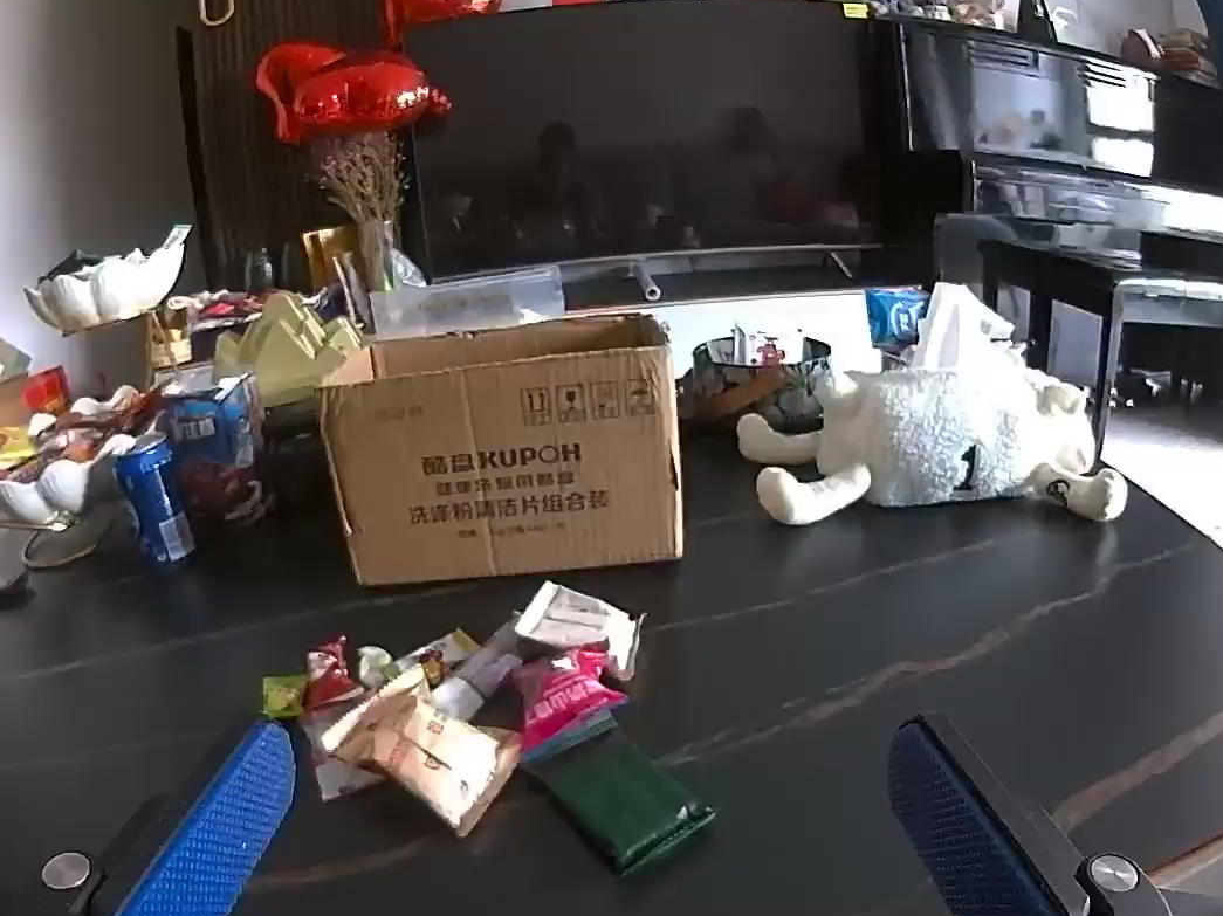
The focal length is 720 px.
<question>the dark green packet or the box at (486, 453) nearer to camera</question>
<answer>The dark green packet, it seems.</answer>
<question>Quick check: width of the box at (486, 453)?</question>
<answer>The box at (486, 453): about 0.228 m.</answer>
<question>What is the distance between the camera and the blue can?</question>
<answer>The camera is 0.525 m from the blue can.</answer>
